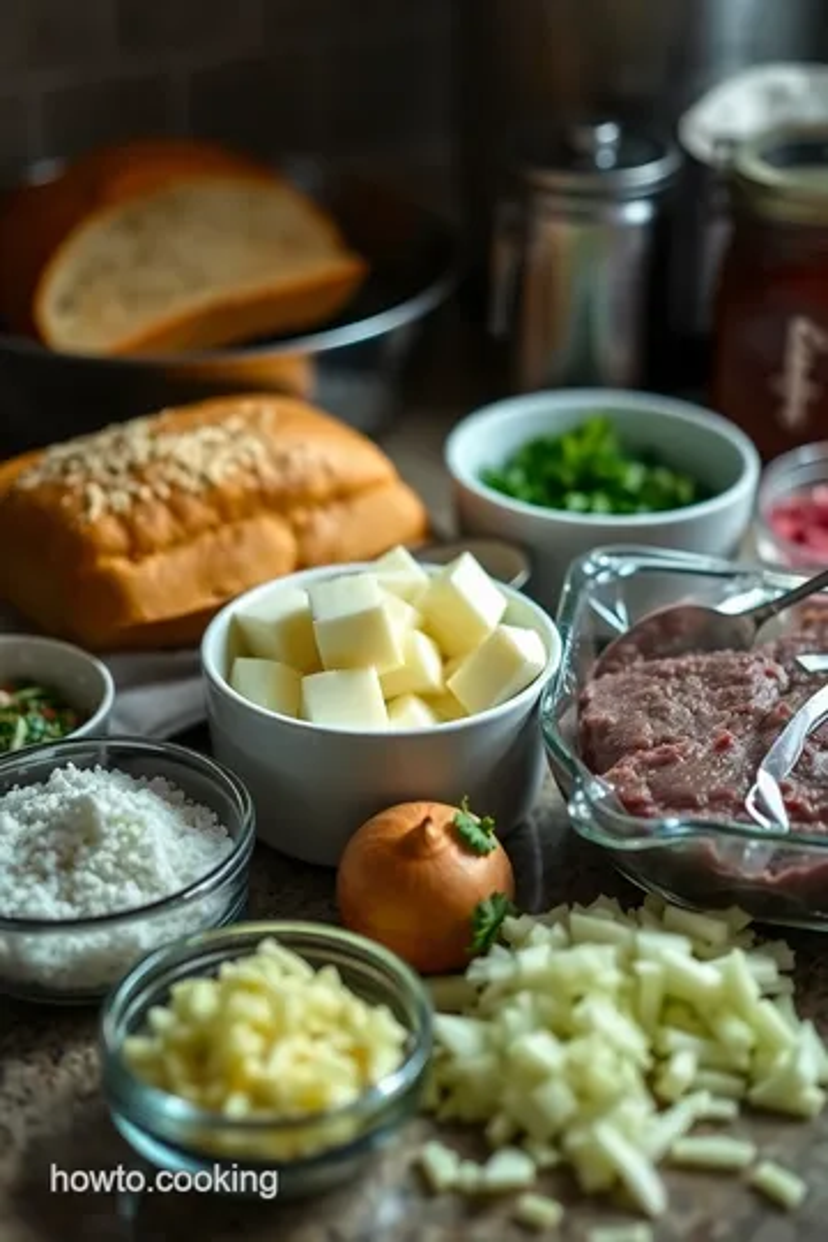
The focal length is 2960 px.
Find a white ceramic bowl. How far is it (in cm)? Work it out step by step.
Position in the image: (364, 762)
Edges: (212, 744), (539, 753)
Size in the image = √((539 − 212)² + (753 − 744)²) = 327 px
Actual size ≈ 11.4 cm
Depth = focal length × actual size ÷ size in the image = 2960 × 11.4 ÷ 327 = 103.2 cm
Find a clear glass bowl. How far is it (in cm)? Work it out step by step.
Position in the image: (265, 1137)
Edges: (104, 1089), (431, 1043)
Size in the image = √((431 − 104)² + (1089 − 1043)²) = 330 px
Actual size ≈ 10.1 cm
Depth = focal length × actual size ÷ size in the image = 2960 × 10.1 ÷ 330 = 90.6 cm
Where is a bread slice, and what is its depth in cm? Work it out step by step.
Position in the image: (194, 270)
Edges: (35, 297), (343, 244)
Size in the image = √((343 − 35)² + (297 − 244)²) = 313 px
Actual size ≈ 13.8 cm
Depth = focal length × actual size ÷ size in the image = 2960 × 13.8 ÷ 313 = 130.5 cm
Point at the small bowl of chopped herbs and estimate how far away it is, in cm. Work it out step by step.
Position in the image: (601, 477)
Edges: (449, 472), (757, 479)
Size in the image = √((757 − 449)² + (479 − 472)²) = 308 px
Actual size ≈ 12.6 cm
Depth = focal length × actual size ÷ size in the image = 2960 × 12.6 ÷ 308 = 121.1 cm
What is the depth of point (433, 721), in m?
1.04
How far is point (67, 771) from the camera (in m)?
1.03
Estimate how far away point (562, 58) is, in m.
1.33
